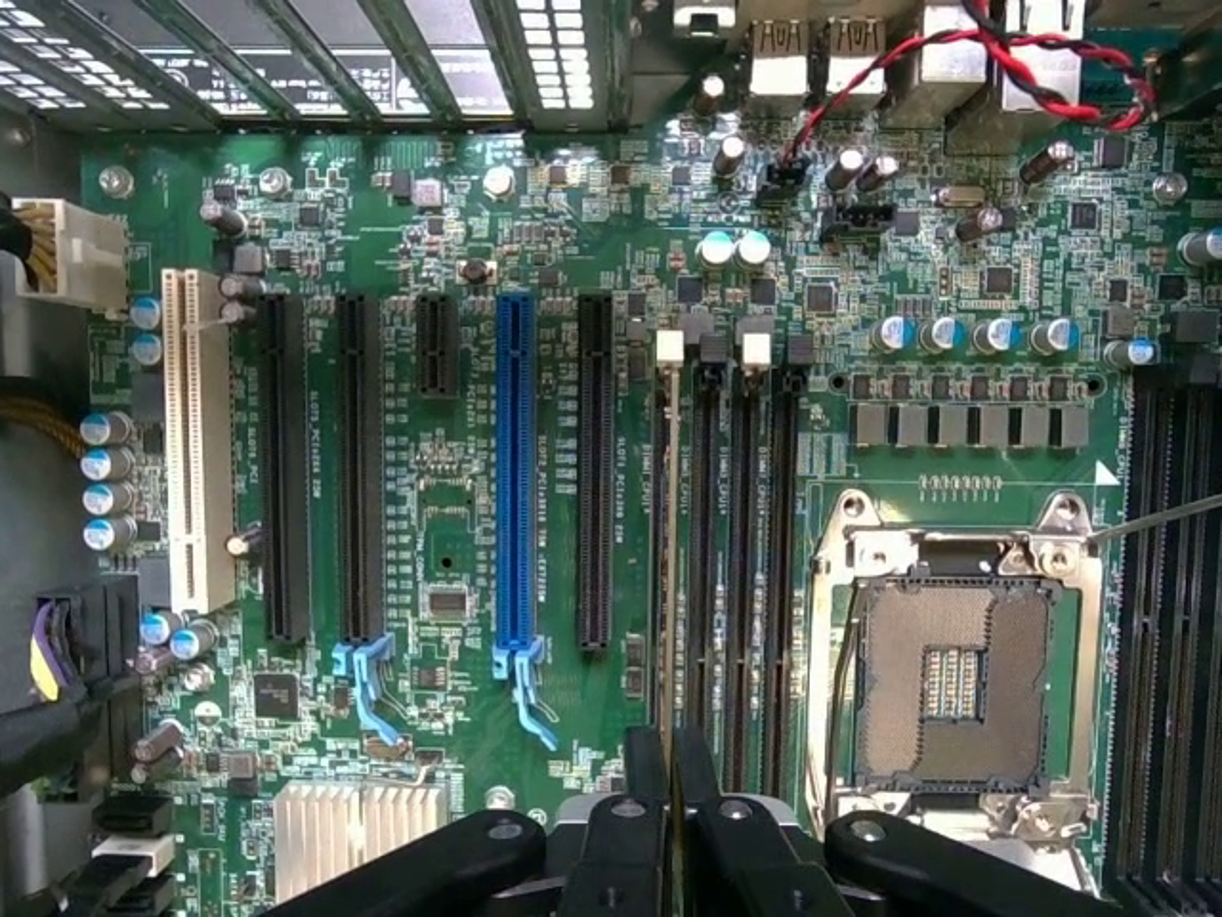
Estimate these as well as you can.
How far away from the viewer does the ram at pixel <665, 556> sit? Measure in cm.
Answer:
19.9
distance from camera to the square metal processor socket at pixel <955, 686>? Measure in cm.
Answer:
20.1
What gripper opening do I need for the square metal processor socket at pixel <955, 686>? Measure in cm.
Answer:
4.9
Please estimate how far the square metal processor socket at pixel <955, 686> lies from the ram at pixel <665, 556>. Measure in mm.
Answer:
86
